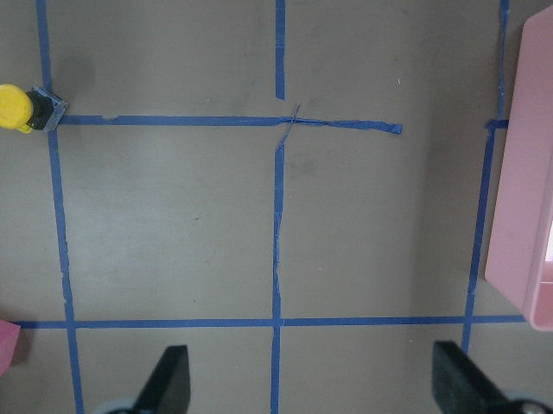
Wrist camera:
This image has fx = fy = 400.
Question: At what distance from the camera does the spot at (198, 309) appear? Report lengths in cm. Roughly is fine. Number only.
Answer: 47

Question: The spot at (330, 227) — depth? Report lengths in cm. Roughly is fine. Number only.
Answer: 46

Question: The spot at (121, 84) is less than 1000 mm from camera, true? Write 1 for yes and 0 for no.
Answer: 1

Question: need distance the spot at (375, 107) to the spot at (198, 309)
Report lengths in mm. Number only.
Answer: 307

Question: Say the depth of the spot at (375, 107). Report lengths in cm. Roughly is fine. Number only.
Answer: 44

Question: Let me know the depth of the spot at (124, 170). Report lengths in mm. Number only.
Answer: 438

